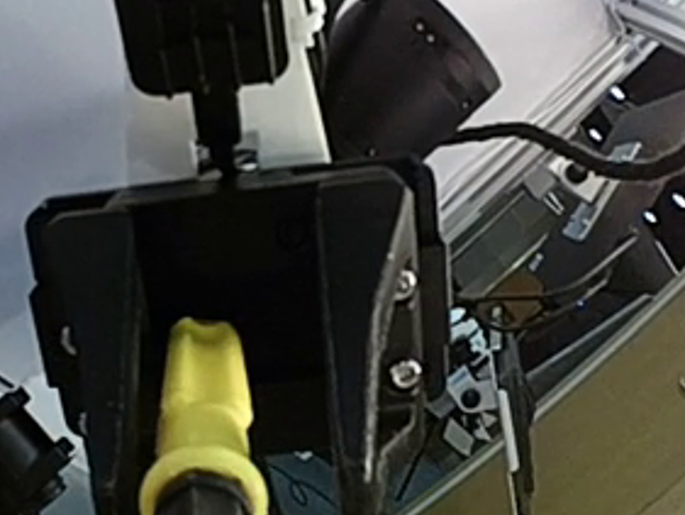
Operator: Distance of the spot at 564,176 from the lens? Answer in a sentence.
Robot: It's roughly 810 mm from the lens.
Operator: Tell me the distance between the camera and the spot at 381,194. Tell me briefly.
Robot: Depth: 173 mm.
Operator: Quick one: the spot at 596,330 or the spot at 244,184, which is farther out from the camera? Tell me briefly.
Robot: Looks like the spot at 596,330.
Operator: What's the range from the camera to the spot at 210,379? Answer in a sentence.
Robot: Its depth is about 146 mm.
